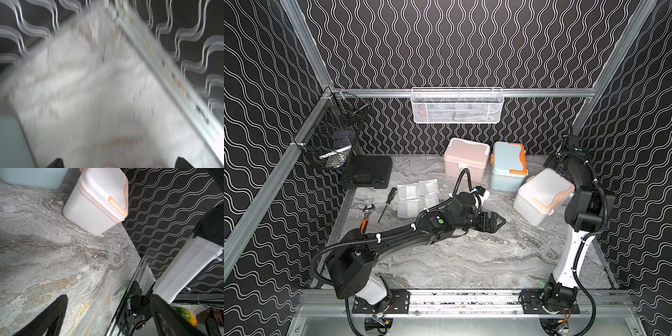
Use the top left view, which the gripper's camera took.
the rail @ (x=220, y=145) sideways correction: 16.1 cm to the right
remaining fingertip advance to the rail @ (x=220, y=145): 8.4 cm
